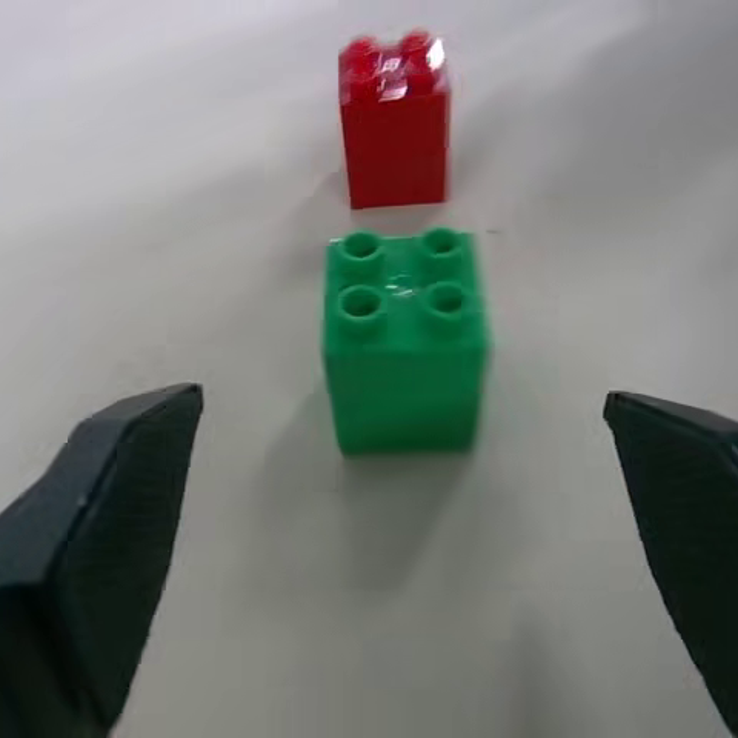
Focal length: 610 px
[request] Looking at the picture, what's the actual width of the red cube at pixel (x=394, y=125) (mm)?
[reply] Roughly 33 millimeters.
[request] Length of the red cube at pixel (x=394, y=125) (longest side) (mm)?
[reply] It's about 51 millimeters long.
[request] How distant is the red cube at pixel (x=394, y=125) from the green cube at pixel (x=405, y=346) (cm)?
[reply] Close to 9.7 centimeters.
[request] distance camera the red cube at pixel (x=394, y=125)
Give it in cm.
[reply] 18.6 centimeters, roughly.
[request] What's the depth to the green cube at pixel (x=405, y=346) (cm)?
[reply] I'd estimate 11.9 centimeters.
